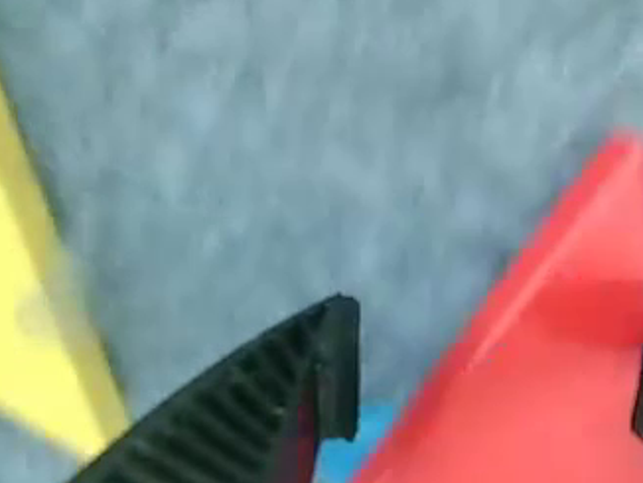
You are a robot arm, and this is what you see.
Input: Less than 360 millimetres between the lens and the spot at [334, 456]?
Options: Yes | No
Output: Yes
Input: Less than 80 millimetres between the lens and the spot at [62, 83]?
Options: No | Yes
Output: No
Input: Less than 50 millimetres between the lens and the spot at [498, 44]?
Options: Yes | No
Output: No
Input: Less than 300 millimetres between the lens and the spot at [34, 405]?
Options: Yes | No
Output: Yes
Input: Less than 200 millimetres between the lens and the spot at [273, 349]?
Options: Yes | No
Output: Yes
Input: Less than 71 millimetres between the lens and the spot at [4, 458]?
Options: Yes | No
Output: No
